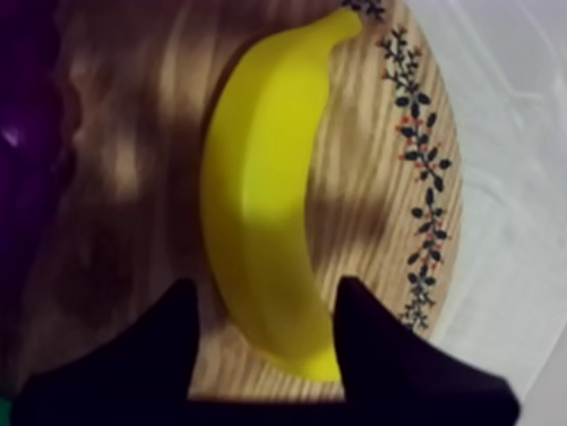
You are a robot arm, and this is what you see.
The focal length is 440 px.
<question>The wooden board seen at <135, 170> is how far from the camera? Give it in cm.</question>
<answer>about 13.9 cm</answer>
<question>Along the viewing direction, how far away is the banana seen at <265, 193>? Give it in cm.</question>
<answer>about 12.7 cm</answer>
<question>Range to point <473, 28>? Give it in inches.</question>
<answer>about 7.8 in</answer>
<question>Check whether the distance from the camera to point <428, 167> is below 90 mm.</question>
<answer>no</answer>
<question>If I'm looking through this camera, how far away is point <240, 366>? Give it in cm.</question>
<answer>about 17.8 cm</answer>
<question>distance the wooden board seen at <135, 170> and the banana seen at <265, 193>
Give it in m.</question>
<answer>about 0.046 m</answer>
